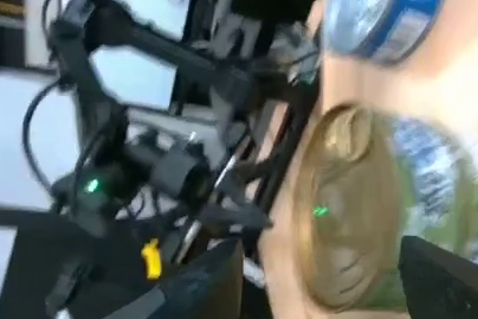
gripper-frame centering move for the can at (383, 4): right: 4 centimeters, up: 8 centimeters
